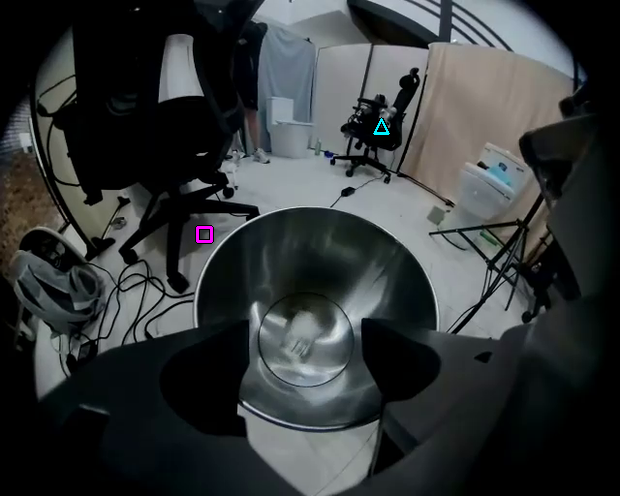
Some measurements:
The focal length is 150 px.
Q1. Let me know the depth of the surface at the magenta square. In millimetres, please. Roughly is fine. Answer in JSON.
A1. {"value_mm": 544}

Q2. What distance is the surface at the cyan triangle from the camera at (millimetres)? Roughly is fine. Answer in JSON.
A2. {"value_mm": 936}

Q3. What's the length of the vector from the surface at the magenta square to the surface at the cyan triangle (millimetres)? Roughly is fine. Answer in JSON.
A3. {"value_mm": 1462}

